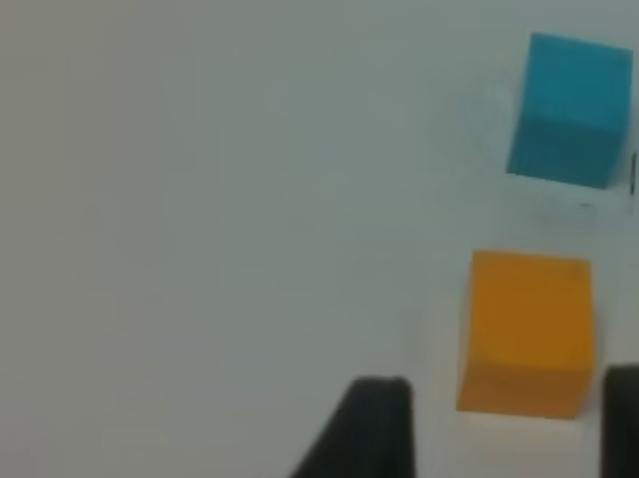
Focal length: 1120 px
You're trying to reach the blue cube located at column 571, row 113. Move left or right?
I'm going with right.
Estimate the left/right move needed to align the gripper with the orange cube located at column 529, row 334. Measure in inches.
Best guess: 1.0 inches to the right.
